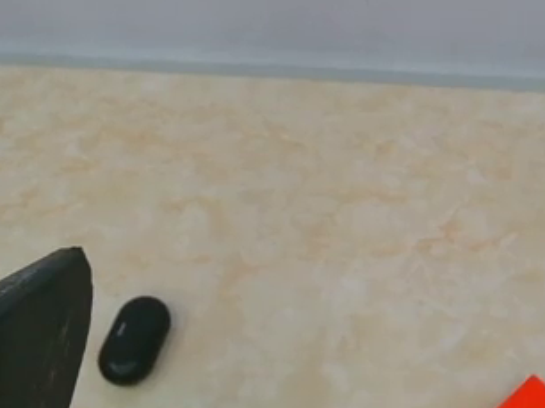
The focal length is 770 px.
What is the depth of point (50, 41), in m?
0.78
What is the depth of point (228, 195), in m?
0.64
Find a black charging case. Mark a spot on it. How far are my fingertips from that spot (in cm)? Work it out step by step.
Where the fingertips would meet: pixel (320, 265), depth ~ 14.9 cm
Black charging case: pixel (136, 341), depth ~ 53.0 cm
Forward = object depth - fingertip depth = 53.0 - 14.9 = 38.1 cm
Right of the fingertips ~ -13.7 cm
Down from the fingertips ~ 10.5 cm
Total distance = sqrt(forward**2 + right**2 + down**2) = sqrt(38.1**2 + (-13.7)**2 + 10.5**2) = 41.8 cm
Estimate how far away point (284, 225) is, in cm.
61.8
